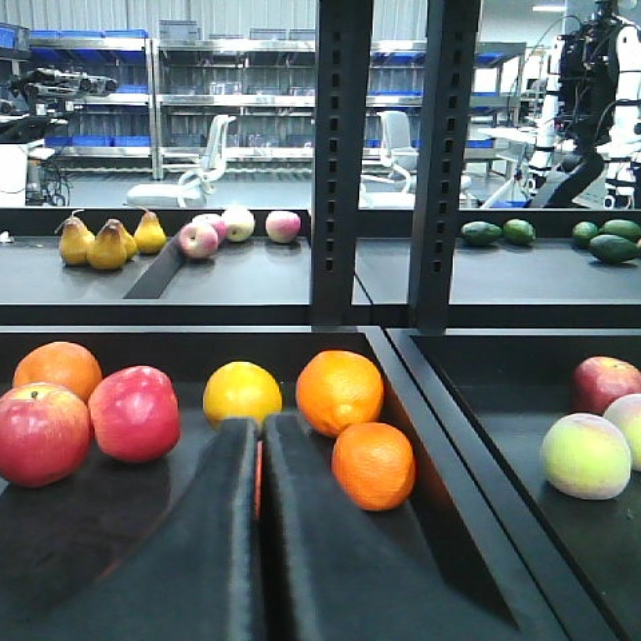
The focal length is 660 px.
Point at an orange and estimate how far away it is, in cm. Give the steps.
Location: (371, 454)
Edges: (373, 422), (373, 510)
Span in the image = 510 − 422 = 88 px
Actual span ≈ 7.4 cm
Distance = focal length × actual span / span in the image = 660 × 7.4 / 88 = 55.5 cm
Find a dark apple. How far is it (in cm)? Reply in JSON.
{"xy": [602, 379], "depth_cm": 73.6}
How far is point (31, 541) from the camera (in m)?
0.540
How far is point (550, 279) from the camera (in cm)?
128.1
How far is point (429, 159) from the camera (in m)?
0.785
